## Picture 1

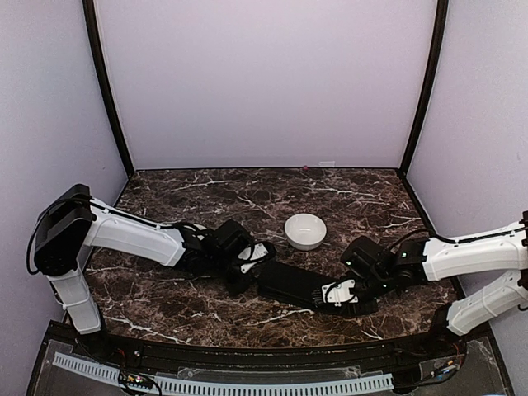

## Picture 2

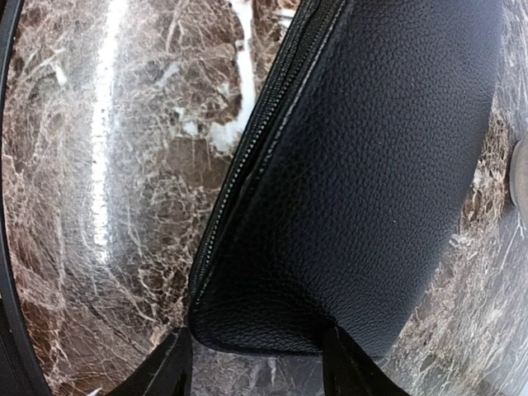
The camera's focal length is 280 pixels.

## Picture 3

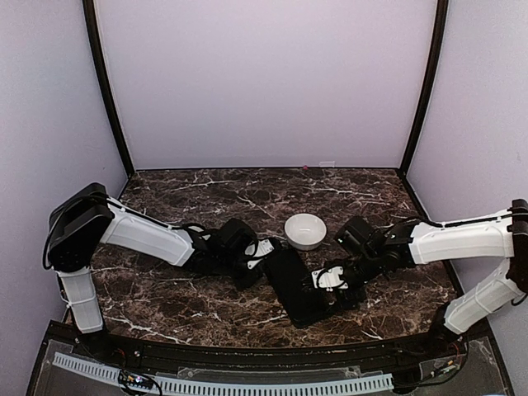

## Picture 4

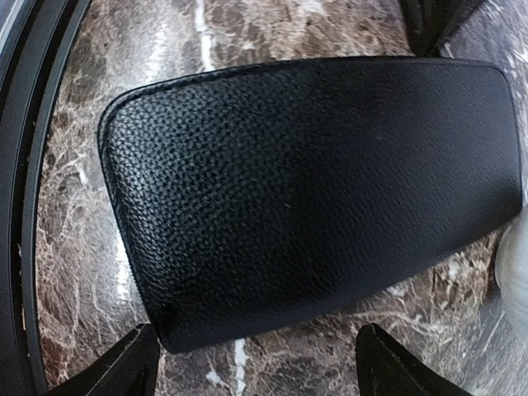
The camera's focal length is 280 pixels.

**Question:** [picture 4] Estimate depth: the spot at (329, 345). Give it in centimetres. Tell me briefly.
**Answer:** Estimated at 13.5 centimetres.

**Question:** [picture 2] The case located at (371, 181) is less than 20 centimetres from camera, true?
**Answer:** Yes.

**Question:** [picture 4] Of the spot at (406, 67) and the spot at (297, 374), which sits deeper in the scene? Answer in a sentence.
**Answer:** It's the spot at (297, 374).

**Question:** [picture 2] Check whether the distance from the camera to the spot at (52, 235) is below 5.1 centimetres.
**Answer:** No.

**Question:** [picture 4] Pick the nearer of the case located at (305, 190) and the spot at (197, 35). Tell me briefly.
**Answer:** The case located at (305, 190), by the look of it.

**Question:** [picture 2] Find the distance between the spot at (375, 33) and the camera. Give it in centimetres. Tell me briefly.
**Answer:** About 8.0 centimetres from the camera.

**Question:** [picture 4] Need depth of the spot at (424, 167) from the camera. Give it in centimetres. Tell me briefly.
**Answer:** 10.8 centimetres or so.

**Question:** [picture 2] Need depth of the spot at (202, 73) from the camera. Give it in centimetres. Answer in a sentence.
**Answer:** It's about 9.4 centimetres away.

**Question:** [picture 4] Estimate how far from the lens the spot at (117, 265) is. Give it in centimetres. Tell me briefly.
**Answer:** Maybe 12.2 centimetres.

